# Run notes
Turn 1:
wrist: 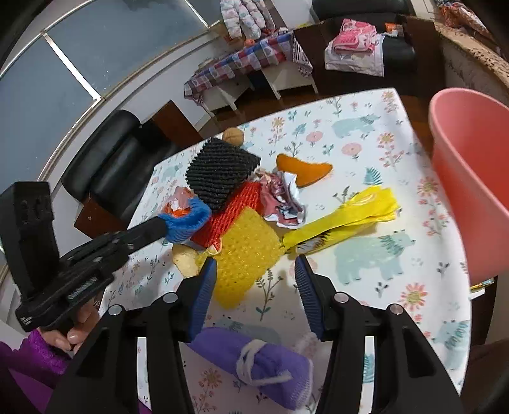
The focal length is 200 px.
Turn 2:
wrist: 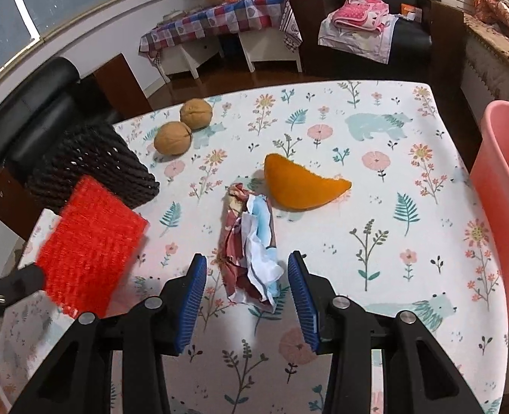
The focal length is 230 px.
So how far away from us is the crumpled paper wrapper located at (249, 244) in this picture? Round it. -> 5 in
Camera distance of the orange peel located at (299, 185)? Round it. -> 5 in
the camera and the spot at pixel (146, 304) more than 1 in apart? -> yes
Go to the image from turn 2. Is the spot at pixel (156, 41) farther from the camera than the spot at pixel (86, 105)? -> yes
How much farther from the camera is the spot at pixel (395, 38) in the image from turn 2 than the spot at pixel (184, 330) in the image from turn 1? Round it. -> 26 in
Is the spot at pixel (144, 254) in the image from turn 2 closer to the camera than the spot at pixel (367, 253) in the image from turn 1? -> no
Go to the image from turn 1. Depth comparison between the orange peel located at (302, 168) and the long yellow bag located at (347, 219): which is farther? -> the orange peel
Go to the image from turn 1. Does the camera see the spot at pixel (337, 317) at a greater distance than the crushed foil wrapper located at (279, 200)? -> no
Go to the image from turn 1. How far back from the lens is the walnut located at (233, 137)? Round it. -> 11 in
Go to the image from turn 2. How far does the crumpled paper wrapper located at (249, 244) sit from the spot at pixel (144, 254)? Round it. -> 4 in
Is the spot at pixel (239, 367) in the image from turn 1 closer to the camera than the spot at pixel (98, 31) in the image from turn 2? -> yes
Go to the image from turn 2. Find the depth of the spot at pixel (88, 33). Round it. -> 39 in
